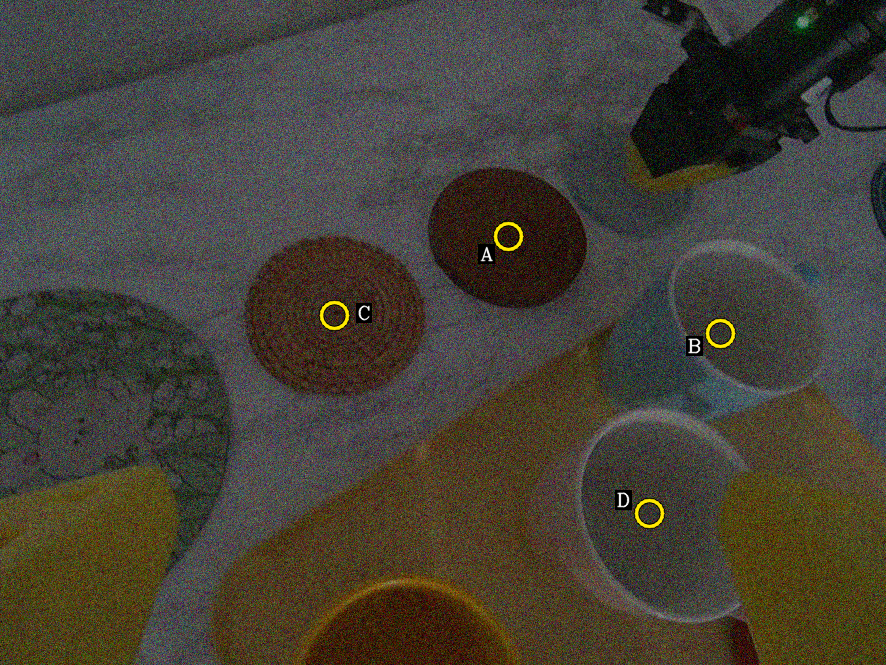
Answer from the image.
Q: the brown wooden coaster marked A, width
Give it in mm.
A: About 108mm across.
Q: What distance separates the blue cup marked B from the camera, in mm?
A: The camera is 310mm from the blue cup marked B.
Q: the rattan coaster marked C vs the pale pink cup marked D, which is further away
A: Probably the rattan coaster.
